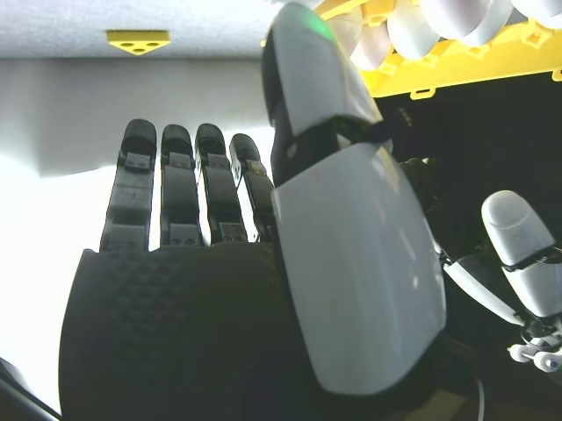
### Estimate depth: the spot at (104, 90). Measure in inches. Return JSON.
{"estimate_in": 12.6}

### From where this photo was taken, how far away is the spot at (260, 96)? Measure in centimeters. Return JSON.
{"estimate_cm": 42.1}

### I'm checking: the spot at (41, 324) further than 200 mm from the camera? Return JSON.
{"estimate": true}

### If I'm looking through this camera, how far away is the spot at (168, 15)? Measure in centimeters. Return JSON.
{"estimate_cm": 23.2}

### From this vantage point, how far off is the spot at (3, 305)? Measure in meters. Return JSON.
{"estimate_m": 0.312}

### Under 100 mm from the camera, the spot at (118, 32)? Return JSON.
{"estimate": false}

